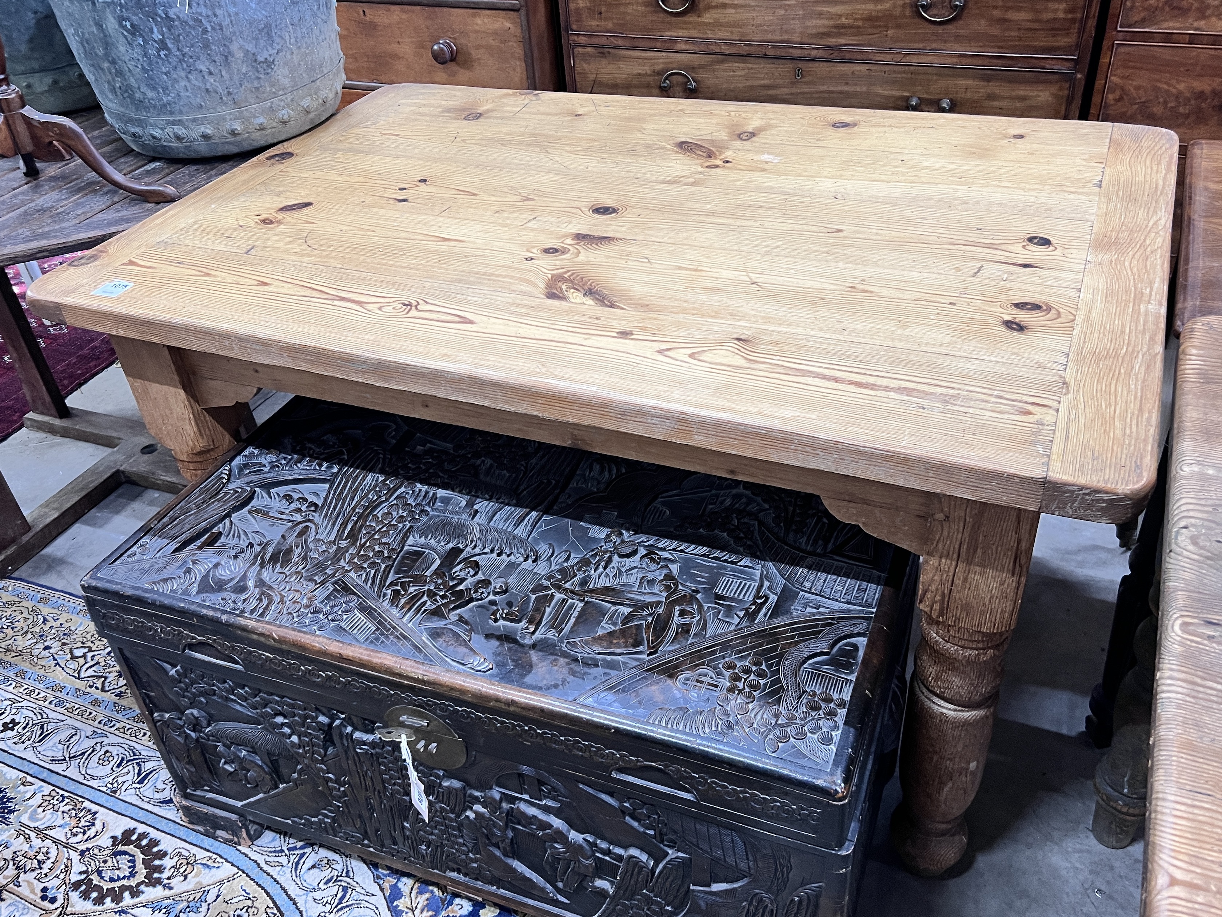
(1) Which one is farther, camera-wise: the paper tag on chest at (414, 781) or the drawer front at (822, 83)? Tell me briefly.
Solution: The drawer front.
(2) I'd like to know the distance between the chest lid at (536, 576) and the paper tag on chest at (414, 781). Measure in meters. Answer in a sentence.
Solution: I get 0.30 meters.
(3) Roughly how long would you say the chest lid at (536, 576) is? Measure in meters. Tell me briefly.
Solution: Best guess, 0.85 meters.
